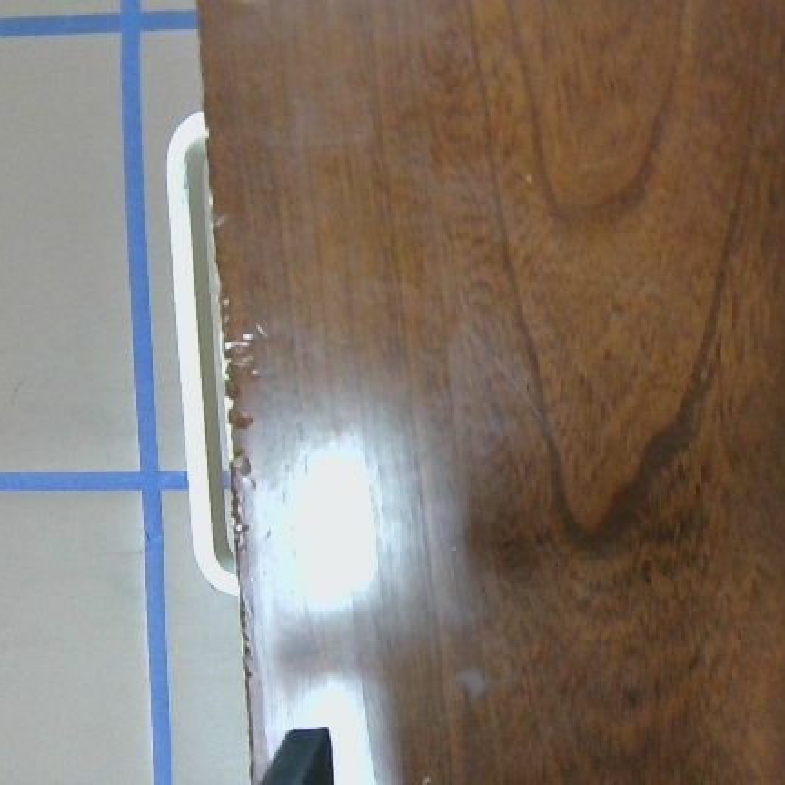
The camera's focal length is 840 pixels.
Counting only the direction the gripper points, the white handle at column 189, row 200 is ahead of the jaw tips by 14 centimeters.
Along its own axes, the gripper should go toward the white handle at column 189, row 200 by 12 centimeters left and 12 centimeters up.
